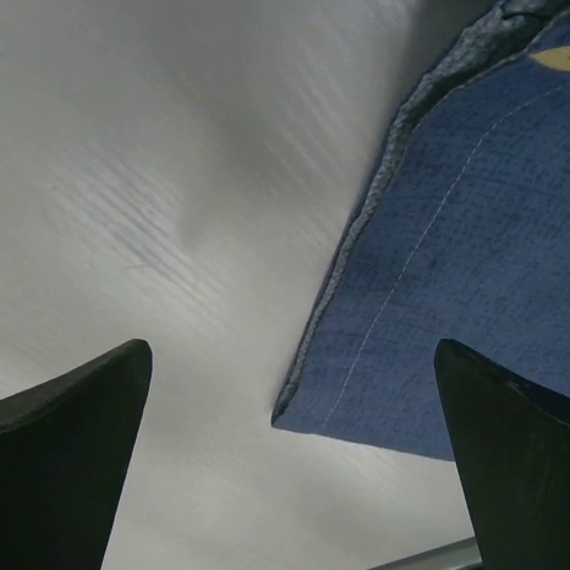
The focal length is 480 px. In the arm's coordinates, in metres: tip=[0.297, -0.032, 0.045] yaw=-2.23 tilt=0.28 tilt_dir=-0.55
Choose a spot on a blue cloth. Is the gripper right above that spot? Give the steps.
Blue cloth: at (521, 226)
Spot straight below the gripper: (294, 290)
Error right in the picture ≈ 0.074 m
Error up in the picture ≈ 0.028 m
Picture right, in the arm's axes = (cos(yaw), sin(yaw)) = (cos(-2.23), sin(-2.23)) = (-0.612, -0.790)
Picture up, in the arm's axes = (-sin(yaw), cos(yaw)) = (0.790, -0.612)
Move = error right · picture right + error up · picture up = 0.074 · (-0.612, -0.790) + 0.028 · (0.790, -0.612) = (-0.023, -0.076) m
New position = tip + move = (0.297, -0.032) + (-0.023, -0.076) = (0.274, -0.108) m
Length of the move = √((-0.023)² + (-0.076)²) = 0.079 m
Lined up (within 0.02 m)? 0.079 ≥ 0.02, so no
